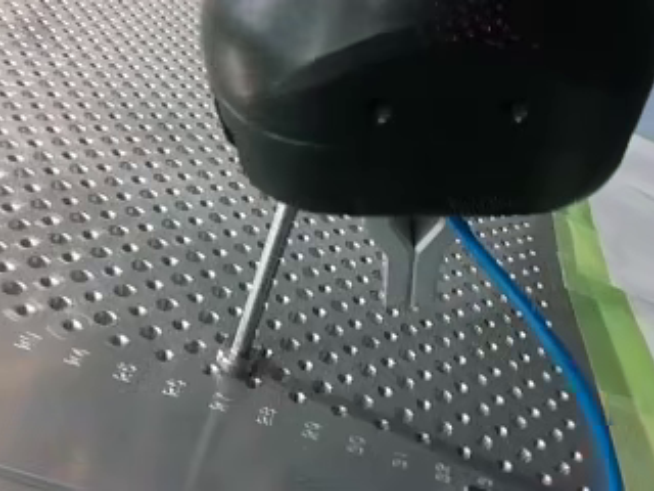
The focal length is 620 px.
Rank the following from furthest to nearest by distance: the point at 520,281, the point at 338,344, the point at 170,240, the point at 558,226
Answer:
the point at 558,226 → the point at 520,281 → the point at 170,240 → the point at 338,344

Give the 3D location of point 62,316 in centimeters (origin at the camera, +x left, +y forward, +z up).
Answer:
(11.2, 27.1, -3.0)

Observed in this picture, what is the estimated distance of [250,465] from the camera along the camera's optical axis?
0.239 m

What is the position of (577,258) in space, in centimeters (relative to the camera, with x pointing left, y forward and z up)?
(-18.9, 46.0, -1.0)

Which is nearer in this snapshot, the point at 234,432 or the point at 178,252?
the point at 234,432

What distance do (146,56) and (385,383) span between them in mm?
344

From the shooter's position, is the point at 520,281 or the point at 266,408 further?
the point at 520,281

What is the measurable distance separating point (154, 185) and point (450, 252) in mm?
191

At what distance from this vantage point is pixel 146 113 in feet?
1.417

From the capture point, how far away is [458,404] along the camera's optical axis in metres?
0.300

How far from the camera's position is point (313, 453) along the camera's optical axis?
9.92 inches

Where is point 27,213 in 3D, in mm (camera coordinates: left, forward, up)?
(146, 315, 15)

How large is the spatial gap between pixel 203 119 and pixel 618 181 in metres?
0.440

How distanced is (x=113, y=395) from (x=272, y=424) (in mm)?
63

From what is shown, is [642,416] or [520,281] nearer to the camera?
[642,416]

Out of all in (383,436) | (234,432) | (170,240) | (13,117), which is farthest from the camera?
(13,117)

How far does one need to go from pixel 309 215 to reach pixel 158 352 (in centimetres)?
15.2

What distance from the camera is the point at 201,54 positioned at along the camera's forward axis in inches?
21.32

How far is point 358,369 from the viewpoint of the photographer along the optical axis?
0.977 feet

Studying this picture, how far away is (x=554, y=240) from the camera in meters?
0.474

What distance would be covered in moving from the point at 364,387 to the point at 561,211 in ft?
1.010

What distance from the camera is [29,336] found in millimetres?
257

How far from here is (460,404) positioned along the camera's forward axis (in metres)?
0.300
